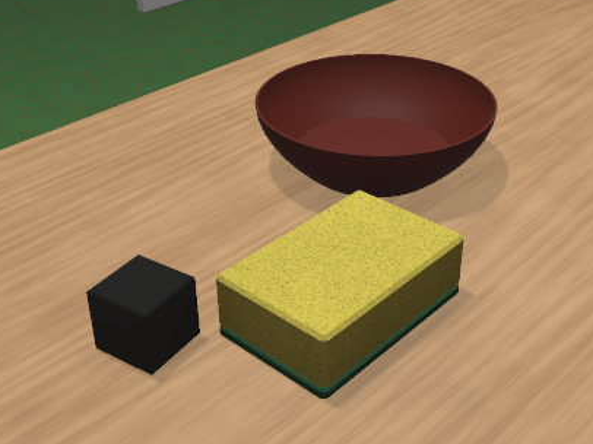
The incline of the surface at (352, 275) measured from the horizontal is 0°.
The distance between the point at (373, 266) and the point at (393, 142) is 192 mm.
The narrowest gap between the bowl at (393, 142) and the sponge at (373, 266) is 22 mm.
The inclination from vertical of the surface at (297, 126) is 43°.
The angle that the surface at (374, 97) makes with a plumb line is 39°.
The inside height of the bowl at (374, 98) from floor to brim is 40 mm.
